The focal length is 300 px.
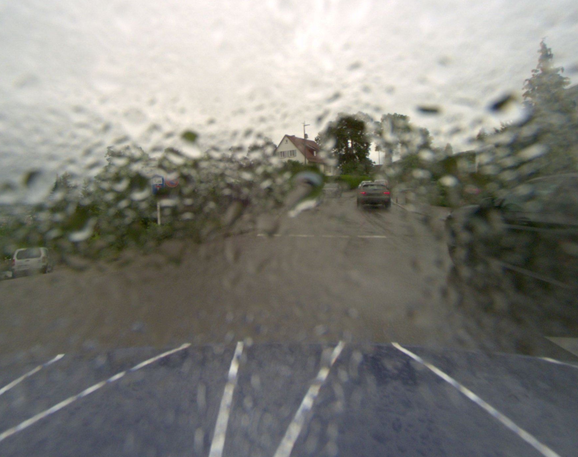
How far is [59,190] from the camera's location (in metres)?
53.4

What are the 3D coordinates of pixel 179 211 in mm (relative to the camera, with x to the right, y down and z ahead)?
(-4046, -596, 10462)

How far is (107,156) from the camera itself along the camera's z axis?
2801 inches

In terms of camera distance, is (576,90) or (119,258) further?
(576,90)

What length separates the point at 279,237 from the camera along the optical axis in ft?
32.9

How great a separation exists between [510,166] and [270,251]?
1264 cm

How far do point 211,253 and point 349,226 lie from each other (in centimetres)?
629

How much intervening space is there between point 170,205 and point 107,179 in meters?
74.0

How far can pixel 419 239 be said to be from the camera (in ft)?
31.9

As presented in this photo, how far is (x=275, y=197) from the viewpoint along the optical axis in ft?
68.0

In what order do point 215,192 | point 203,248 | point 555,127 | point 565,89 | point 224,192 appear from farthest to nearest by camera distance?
point 565,89, point 555,127, point 224,192, point 215,192, point 203,248

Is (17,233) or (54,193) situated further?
(54,193)

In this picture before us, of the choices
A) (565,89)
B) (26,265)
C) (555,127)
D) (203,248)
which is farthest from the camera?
(565,89)

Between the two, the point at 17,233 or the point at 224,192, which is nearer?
the point at 224,192

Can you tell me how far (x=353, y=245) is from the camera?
868 centimetres

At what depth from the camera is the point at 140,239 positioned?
9.31 m

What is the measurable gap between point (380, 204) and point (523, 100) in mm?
12470

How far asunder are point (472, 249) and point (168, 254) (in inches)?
284

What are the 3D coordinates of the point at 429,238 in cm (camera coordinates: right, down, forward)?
(404, 24, 985)

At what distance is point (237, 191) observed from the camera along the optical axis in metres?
13.3

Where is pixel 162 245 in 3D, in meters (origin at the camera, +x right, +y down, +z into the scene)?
(-3.91, 0.52, 8.77)

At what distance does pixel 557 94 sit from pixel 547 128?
3091 millimetres

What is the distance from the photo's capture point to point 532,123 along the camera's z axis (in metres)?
19.0
